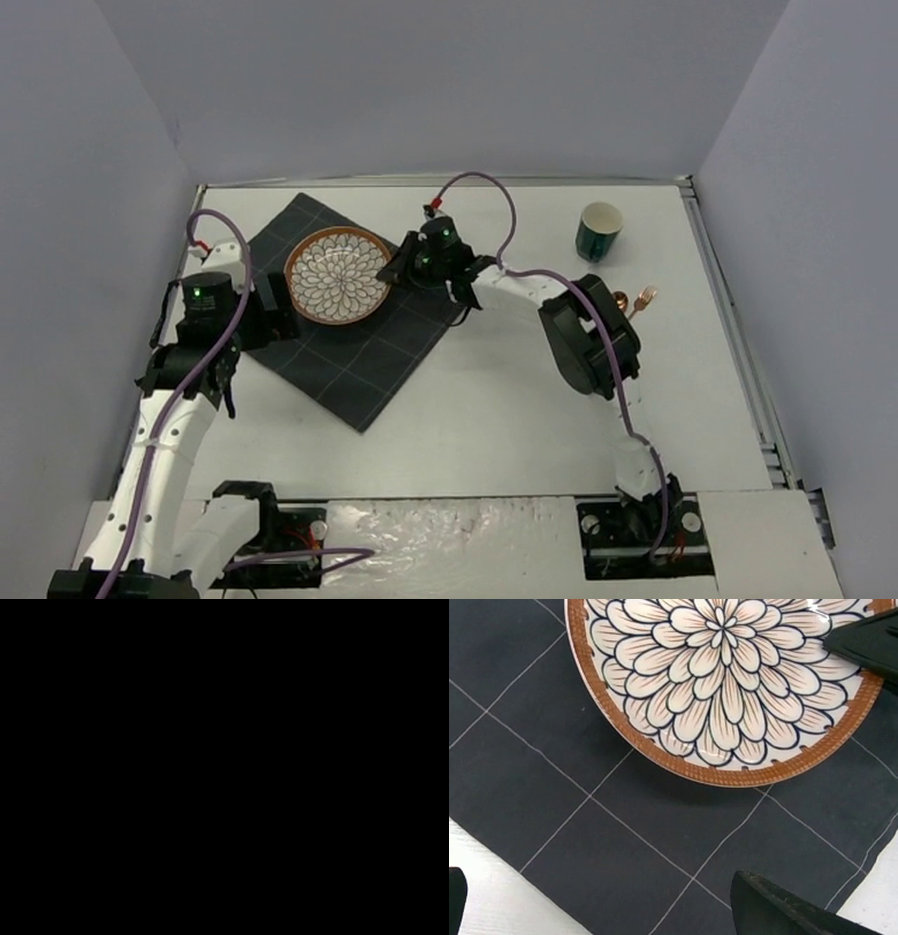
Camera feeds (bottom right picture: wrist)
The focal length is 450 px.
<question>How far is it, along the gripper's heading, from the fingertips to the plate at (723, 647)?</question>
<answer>Approximately 7.6 inches.</answer>
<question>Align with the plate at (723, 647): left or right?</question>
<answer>Right.</answer>
